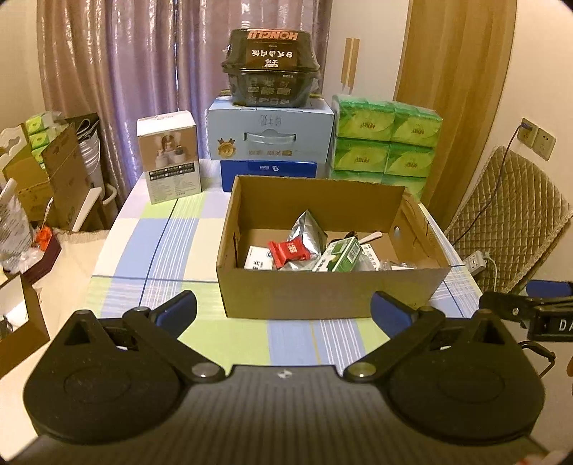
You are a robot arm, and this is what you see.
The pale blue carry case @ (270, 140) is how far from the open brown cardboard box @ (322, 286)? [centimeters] 36 cm
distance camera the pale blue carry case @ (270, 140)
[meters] 0.57 m
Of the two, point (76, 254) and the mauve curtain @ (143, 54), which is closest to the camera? Point (76, 254)
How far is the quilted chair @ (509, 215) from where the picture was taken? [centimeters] 70 cm
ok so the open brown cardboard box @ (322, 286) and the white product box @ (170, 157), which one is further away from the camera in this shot The white product box
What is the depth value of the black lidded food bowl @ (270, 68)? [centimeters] 46 cm
